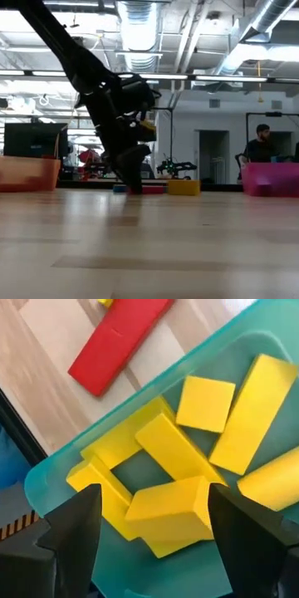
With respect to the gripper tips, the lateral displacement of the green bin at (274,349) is 81 mm to the right.
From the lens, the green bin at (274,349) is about 170 mm away.
